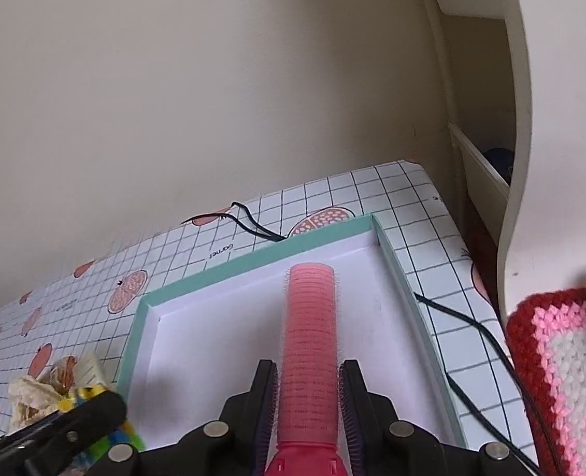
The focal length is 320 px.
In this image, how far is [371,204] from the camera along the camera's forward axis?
0.313 meters

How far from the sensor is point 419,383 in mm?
159

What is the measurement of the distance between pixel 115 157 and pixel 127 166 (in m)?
0.026

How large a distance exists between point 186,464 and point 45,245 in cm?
74.1

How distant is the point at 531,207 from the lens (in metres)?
0.133

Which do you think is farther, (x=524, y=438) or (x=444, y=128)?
(x=444, y=128)

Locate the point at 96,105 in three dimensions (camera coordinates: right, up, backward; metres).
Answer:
(-0.298, 0.214, -0.393)

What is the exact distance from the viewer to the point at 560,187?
0.398 ft

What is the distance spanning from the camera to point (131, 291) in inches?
14.18

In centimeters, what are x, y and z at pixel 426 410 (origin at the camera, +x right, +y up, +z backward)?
(7.4, -9.3, -14.5)

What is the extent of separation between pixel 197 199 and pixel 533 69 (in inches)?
18.81

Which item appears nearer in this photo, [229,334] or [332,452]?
[332,452]

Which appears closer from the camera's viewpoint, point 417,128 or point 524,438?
point 524,438

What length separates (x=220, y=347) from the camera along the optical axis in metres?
0.235

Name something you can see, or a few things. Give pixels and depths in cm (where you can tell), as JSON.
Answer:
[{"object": "white shelf", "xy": [558, 91]}, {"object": "crocheted mat", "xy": [579, 387]}, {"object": "pink roller", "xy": [308, 361], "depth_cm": 10.6}]

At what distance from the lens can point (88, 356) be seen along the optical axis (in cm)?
22.4

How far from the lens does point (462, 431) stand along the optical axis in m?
0.106

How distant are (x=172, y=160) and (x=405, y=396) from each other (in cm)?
44.2
